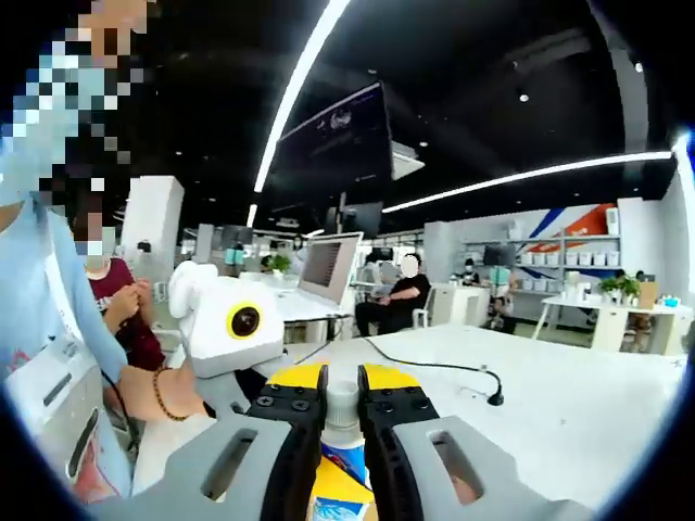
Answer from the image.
The depth of the laptop at [326, 266] is 0.80 m.
The range from the camera to the white cap at [342, 391] is 0.09 m.
Measured from the camera, the spot at pixel [201, 167] is 3.56 m away.
Looking at the spot at pixel [402, 225] and the spot at pixel [451, 129], the camera sits closer to the spot at pixel [451, 129].
The spot at pixel [294, 186] appears at a camera distance of 0.86 m.
The 3D distance between the laptop at [326, 266] and the white cap at [342, 391] comes to 0.71 m.
